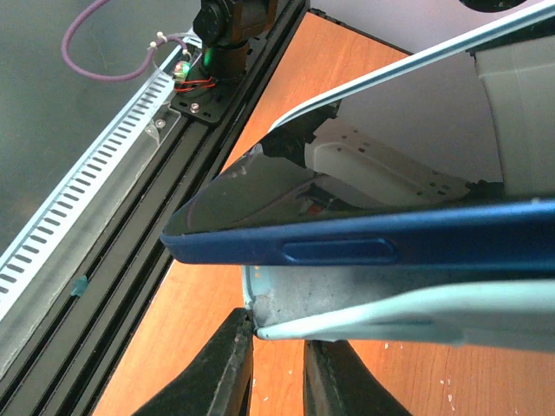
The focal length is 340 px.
distance from the surface at (x=85, y=379) to the surface at (x=282, y=212)?

33.9 cm

Depth check: which is nearer the camera, the surface at (x=247, y=68) or the surface at (x=283, y=295)?

the surface at (x=283, y=295)

Let me know the depth of the surface at (x=221, y=217).

7.5 cm

Give an estimate of the distance between the surface at (x=446, y=178) and the surface at (x=283, y=295).

4.4 cm

